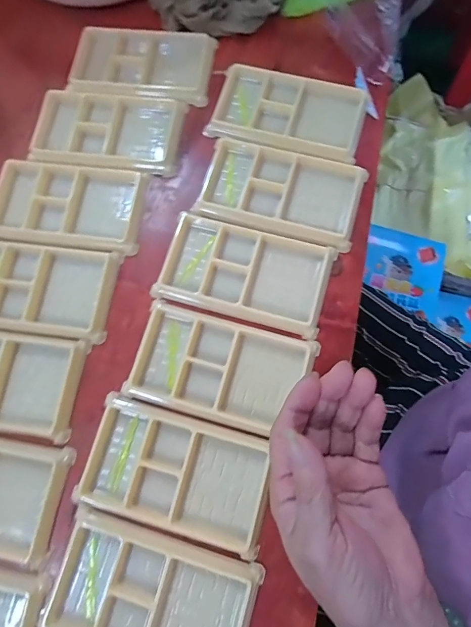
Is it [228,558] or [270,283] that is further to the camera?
[270,283]

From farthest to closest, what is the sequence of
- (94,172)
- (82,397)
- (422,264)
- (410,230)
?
(410,230)
(422,264)
(94,172)
(82,397)

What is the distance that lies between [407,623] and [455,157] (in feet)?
3.075

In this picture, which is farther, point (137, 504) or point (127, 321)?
point (127, 321)

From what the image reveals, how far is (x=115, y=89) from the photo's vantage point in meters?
0.358

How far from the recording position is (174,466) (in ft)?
0.911

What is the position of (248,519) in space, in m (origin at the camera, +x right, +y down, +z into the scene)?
(0.010, 0.147, 0.269)

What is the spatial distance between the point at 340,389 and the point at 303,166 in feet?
0.683

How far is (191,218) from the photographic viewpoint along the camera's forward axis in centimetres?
32.6

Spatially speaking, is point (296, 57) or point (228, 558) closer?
point (228, 558)

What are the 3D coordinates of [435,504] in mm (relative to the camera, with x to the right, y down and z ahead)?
(152, 145, 286)

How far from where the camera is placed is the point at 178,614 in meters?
0.256

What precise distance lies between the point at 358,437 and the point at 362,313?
0.950 ft

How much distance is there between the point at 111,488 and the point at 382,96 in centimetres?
41.5

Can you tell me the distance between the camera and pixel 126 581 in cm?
26.1

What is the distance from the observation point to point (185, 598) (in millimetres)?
261

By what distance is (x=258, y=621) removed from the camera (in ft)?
0.840

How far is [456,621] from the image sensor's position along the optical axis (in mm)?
218

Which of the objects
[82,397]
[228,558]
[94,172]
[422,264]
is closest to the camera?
[228,558]

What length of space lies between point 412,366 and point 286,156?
30.2cm

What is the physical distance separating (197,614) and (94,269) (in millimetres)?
269

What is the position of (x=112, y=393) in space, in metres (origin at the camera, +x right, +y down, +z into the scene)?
(-0.096, 0.062, 0.295)

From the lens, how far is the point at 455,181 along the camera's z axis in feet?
2.830
